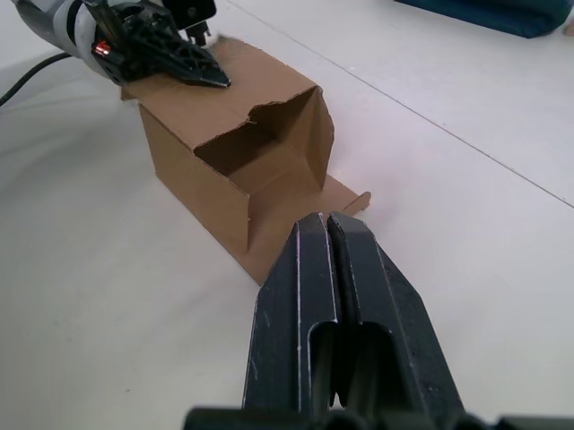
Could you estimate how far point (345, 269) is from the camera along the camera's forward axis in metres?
0.07

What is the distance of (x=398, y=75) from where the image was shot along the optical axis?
1.311ft

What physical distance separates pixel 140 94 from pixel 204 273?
0.408 ft

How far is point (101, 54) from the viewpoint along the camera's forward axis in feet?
0.76

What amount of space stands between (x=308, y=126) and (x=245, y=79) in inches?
2.33

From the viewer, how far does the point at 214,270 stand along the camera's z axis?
22.9 cm

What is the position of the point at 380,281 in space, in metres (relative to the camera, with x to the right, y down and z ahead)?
(0.018, 0.013, 0.066)

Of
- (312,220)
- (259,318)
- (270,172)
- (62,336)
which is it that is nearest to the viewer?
(259,318)

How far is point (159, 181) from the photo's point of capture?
10.97 inches

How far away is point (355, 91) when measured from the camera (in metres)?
0.38

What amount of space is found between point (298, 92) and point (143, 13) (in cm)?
11.9

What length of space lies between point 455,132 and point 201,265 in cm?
27.0

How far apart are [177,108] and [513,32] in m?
0.48

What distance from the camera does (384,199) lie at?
0.28 m

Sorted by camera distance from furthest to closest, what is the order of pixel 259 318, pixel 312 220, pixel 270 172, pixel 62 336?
pixel 270 172
pixel 62 336
pixel 312 220
pixel 259 318

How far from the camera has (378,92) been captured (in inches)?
14.87

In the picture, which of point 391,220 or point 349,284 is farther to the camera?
point 391,220

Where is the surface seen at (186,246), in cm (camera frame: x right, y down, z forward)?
(-6.8, 2.4, 24.1)

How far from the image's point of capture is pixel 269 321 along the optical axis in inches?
2.42

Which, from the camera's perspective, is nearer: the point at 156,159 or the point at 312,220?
the point at 312,220

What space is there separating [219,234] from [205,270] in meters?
0.03

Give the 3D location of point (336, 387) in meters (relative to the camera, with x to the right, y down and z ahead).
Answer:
(0.010, 0.034, 0.067)
